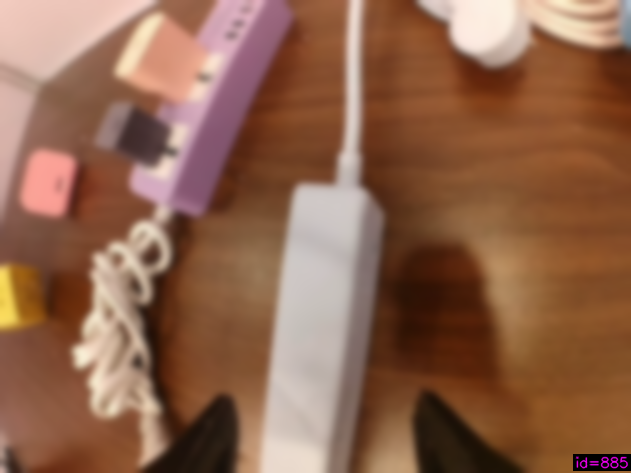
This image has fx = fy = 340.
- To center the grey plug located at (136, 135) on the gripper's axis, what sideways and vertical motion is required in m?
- 0.102 m to the left and 0.073 m up
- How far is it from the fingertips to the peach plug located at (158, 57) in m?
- 0.186 m
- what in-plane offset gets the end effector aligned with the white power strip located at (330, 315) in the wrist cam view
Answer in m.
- 0.002 m to the right and 0.018 m up
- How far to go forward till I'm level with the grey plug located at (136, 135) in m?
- 0.103 m
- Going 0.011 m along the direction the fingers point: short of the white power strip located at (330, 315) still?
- Yes
